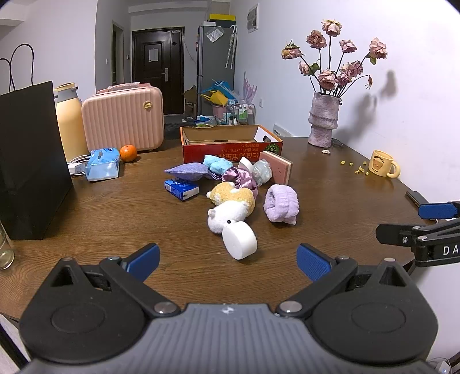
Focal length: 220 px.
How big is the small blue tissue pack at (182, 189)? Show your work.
Real span ≈ 8.5 cm
Edges: (164, 185), (197, 194)
Apparent span = √((197 − 164)² + (194 − 185)²) = 34 px
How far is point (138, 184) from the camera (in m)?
0.563
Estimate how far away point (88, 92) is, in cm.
221.2
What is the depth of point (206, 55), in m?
2.754
